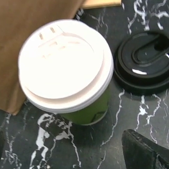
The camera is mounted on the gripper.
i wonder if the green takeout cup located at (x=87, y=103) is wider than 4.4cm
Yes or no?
Yes.
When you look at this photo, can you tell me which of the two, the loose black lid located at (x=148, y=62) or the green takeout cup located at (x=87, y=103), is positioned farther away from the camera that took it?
The loose black lid.
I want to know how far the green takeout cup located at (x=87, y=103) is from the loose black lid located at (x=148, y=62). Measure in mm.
123mm.
